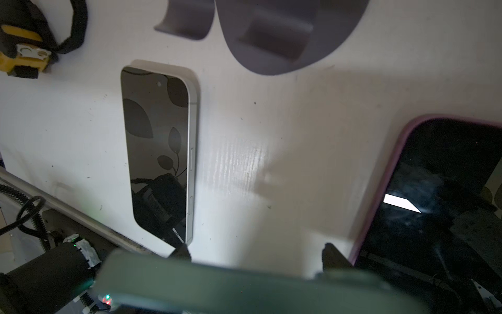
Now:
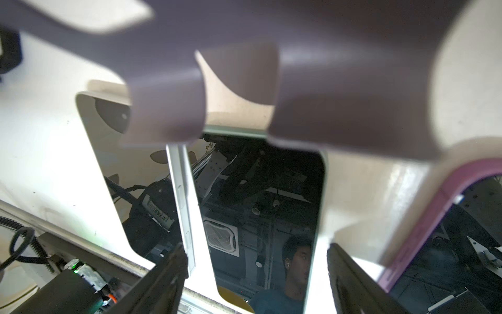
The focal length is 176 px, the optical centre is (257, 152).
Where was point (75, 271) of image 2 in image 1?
[74, 244]
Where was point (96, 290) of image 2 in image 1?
[90, 266]
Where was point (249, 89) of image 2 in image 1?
[258, 64]
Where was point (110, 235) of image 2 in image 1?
[115, 209]
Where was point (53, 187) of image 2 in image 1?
[73, 159]
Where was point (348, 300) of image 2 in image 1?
on the gripper
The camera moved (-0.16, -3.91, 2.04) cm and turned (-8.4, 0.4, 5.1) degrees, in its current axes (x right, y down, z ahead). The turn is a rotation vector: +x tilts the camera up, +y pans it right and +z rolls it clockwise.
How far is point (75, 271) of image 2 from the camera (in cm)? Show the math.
Same point in image 1: (74, 244)
Lens distortion: small, but non-square pixels can throw off triangulation
Estimated depth ≈ 21.7 cm
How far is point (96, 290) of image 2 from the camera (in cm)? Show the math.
Same point in image 1: (90, 266)
Lens distortion: small, but non-square pixels can throw off triangulation
Estimated depth ≈ 21.3 cm
